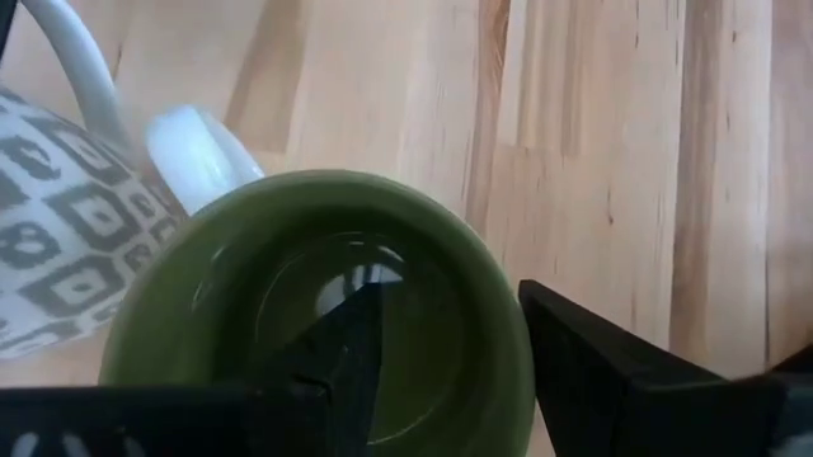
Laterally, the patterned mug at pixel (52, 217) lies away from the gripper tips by 0.098 meters to the left.
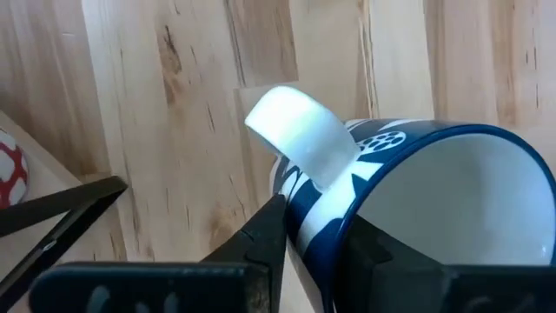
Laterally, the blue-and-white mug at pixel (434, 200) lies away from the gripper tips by 0.058 meters to the right.
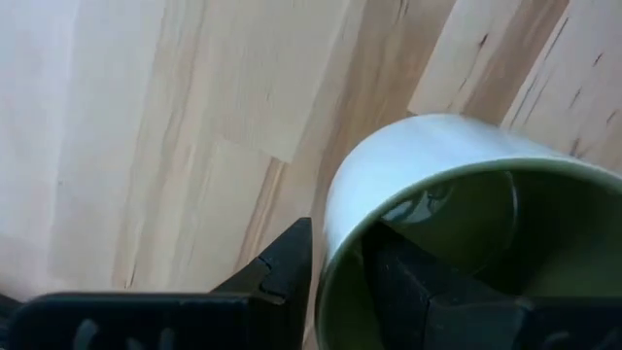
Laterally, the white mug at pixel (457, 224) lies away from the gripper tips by 0.061 meters to the right.
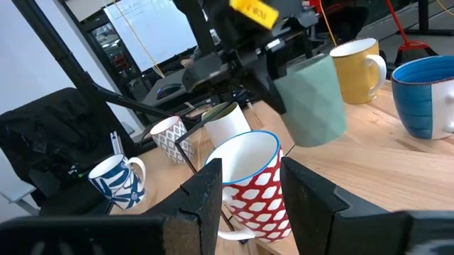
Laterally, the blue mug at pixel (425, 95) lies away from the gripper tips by 0.249 meters to the right.
